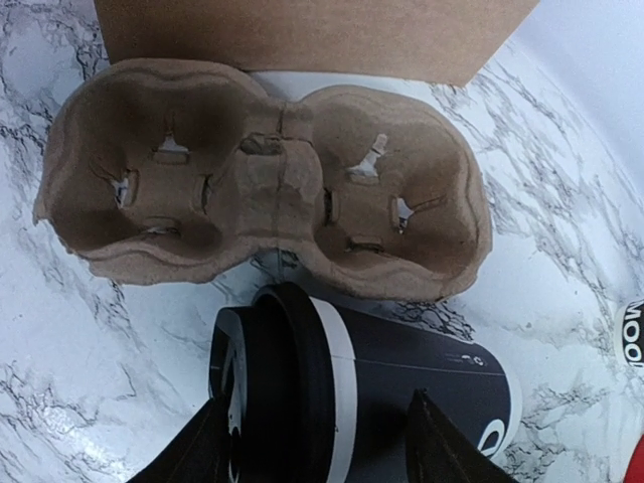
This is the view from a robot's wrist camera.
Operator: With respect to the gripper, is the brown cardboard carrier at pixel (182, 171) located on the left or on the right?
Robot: Left.
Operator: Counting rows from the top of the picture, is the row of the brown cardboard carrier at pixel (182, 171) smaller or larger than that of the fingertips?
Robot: Smaller.
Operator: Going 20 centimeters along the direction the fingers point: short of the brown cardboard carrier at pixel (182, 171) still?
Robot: No.
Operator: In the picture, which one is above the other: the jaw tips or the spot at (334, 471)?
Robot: The jaw tips.
